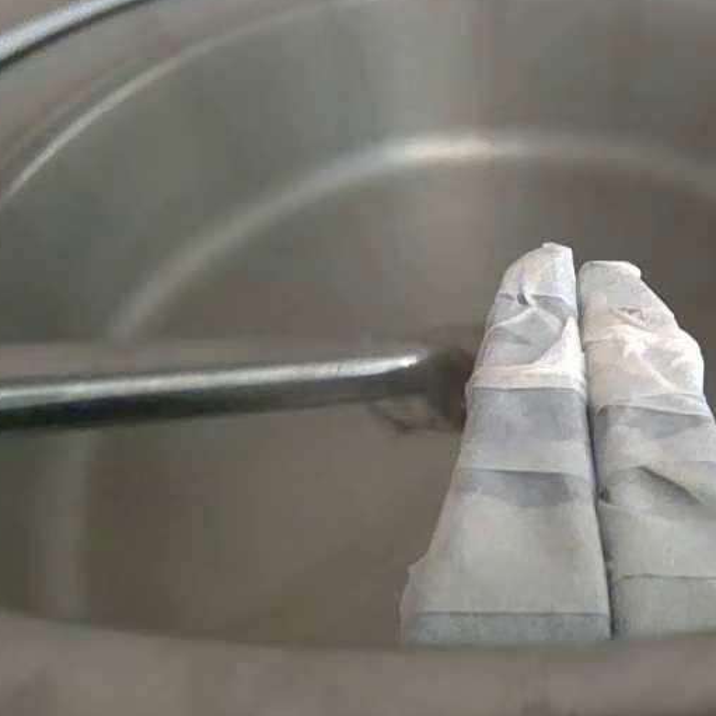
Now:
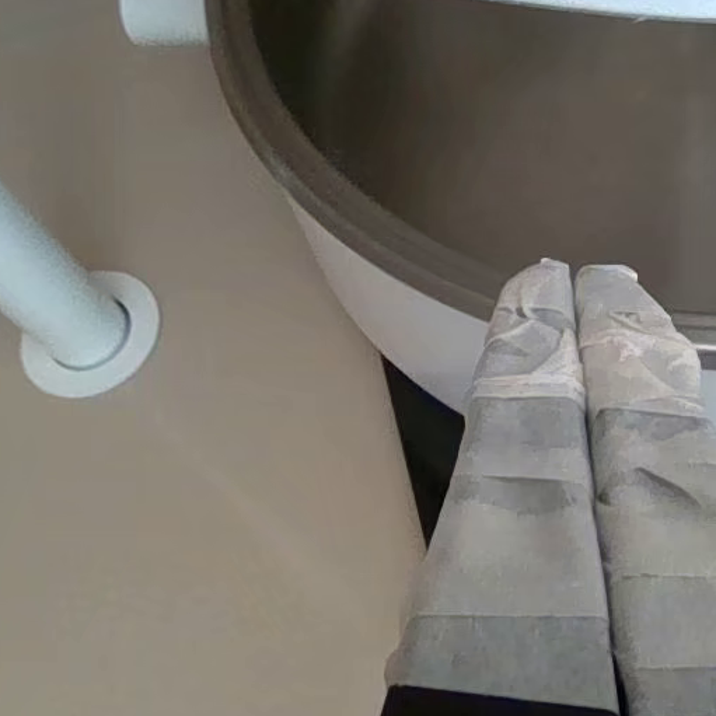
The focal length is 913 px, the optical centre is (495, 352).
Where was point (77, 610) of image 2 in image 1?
out of view
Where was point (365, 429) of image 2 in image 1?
out of view
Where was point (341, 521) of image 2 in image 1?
out of view
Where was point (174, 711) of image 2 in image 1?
out of view
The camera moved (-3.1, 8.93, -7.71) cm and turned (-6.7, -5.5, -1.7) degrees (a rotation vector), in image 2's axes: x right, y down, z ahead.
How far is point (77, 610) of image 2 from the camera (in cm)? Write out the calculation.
Same point in image 1: out of view, so can't triangulate
Depth ≈ 32.8 cm
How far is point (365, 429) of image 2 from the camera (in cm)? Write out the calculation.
Same point in image 1: out of view, so can't triangulate
Depth ≈ 35.1 cm
